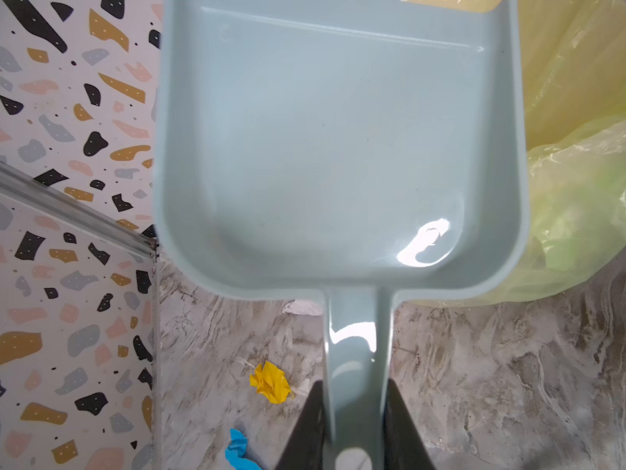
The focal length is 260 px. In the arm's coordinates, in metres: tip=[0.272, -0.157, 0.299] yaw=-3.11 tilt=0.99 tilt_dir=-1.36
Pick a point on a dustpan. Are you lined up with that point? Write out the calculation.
Dustpan: at (341, 172)
Going straight down, the gripper lands at: (348, 401)
Offset right in the picture ~ 0.005 m, after correcting for the viewing angle (in raw pixels, the point is left of the landing spot)
Offset up in the picture ~ 0.073 m
Picture right, in the arm's axes = (cos(yaw), sin(yaw)) = (cos(-3.11), sin(-3.11)) = (-1.000, -0.032)
Picture up, in the arm's axes = (-sin(yaw), cos(yaw)) = (0.032, -1.000)
Move = offset right * picture right + offset up * picture up = 0.005 * (-1.000, -0.032) + 0.073 * (0.032, -1.000) = (-0.003, -0.073) m
Target = tip + move = (0.272, -0.157) + (-0.003, -0.073) = (0.269, -0.230) m
Length of the move = sqrt((-0.003)**2 + (-0.073)**2) = 0.073 m
Lined up (within 0.02 m)? 0.073 >= 0.02, so no
